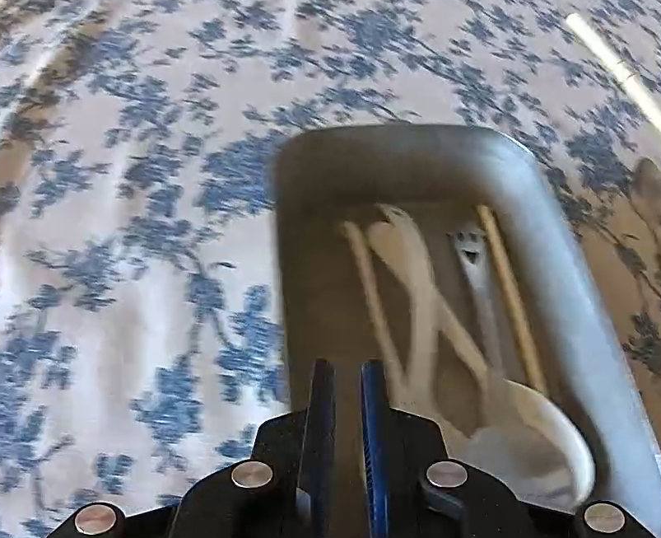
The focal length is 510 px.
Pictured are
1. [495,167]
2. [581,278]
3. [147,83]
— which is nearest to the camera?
[581,278]

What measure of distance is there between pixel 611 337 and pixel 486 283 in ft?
0.264

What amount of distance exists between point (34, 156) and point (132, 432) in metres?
0.204

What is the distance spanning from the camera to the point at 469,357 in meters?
0.212

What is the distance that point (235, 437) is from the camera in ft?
0.641

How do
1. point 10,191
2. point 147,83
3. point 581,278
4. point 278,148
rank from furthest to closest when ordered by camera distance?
point 147,83, point 10,191, point 278,148, point 581,278

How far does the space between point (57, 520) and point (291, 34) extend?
1.207 ft

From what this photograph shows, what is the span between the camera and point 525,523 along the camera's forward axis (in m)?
0.065

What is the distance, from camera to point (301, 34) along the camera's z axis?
1.239 feet

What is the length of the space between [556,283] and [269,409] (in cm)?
13.4

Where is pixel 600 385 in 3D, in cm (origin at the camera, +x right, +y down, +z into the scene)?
(10.5, 4.6, 17.5)

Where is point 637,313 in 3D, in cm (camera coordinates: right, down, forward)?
(16.3, 2.5, 23.4)

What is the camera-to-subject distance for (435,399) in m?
0.205

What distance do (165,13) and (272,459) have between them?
0.433 m

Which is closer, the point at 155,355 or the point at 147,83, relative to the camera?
the point at 155,355

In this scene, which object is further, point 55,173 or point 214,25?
point 214,25

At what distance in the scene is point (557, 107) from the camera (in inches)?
13.30

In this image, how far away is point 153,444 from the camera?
0.191 m

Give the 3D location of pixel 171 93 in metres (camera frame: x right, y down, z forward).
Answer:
(-0.112, -0.121, 0.326)

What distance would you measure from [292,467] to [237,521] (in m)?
0.018

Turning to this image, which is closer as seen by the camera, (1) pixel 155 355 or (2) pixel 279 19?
(1) pixel 155 355

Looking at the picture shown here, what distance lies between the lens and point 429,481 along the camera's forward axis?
0.078 m

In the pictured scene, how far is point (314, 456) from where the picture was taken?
0.087 m
